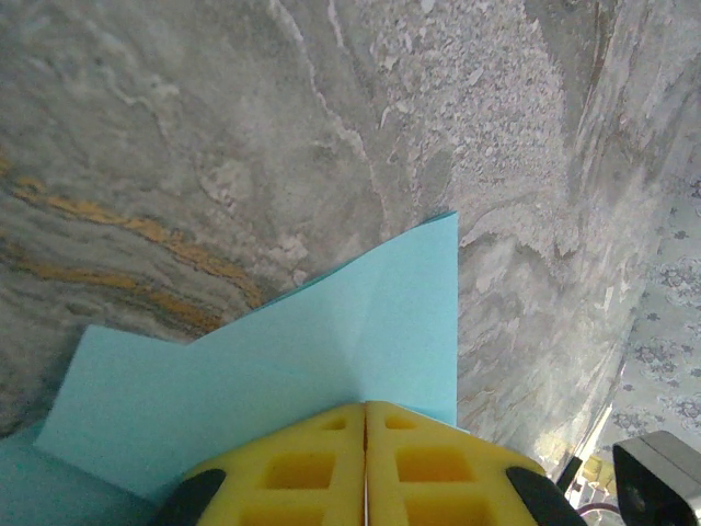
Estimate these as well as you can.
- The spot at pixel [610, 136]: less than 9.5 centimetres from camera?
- Nope.
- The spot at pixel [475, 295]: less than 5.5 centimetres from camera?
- Nope.
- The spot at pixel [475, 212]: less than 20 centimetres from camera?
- Yep.
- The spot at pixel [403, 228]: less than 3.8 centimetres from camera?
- Nope.
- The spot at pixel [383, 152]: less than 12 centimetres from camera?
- Yep.
